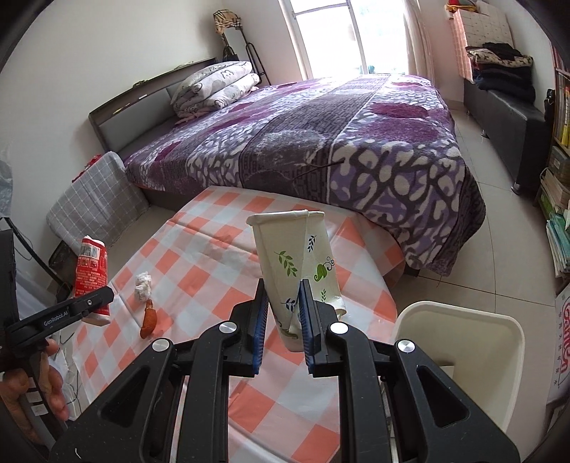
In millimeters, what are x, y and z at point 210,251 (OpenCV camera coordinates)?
(-151, 38, 427)

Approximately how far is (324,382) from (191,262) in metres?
0.343

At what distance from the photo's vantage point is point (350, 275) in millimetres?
327

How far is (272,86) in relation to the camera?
1.740m

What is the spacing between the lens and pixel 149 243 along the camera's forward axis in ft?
1.714

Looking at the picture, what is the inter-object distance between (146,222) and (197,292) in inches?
45.49

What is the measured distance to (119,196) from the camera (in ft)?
3.833

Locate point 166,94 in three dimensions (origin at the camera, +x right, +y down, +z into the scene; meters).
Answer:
(-1.094, -1.275, 1.512)

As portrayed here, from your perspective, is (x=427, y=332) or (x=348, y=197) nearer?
(x=427, y=332)

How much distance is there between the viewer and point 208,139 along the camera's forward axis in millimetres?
762

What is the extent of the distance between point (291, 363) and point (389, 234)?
343 mm

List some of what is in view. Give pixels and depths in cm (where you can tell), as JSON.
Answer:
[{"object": "red bag", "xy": [92, 271]}, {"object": "purple patterned cover", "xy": [338, 142], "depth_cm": 43.5}, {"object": "cream bin", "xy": [460, 353]}, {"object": "squashed white paper cup", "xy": [298, 256]}]

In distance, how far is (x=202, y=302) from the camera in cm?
34.9

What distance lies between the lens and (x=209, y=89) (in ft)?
4.508

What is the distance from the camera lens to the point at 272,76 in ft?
7.434

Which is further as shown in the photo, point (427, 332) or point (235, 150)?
point (235, 150)

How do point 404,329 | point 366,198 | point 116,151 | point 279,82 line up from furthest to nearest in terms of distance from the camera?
point 279,82
point 116,151
point 366,198
point 404,329

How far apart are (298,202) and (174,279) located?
1.025 ft
